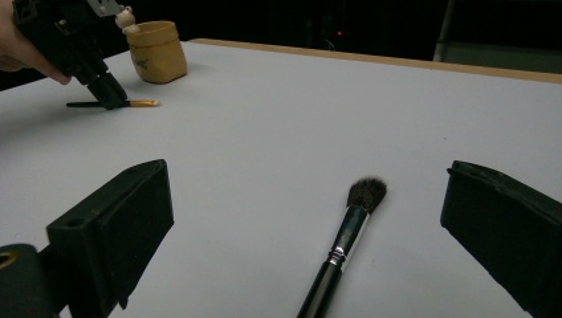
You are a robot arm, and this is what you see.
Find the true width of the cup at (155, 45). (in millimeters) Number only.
73

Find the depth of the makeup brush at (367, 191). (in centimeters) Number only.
19.5

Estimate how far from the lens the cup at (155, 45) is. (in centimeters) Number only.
41.8

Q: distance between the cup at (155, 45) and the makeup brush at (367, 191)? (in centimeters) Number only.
37.8

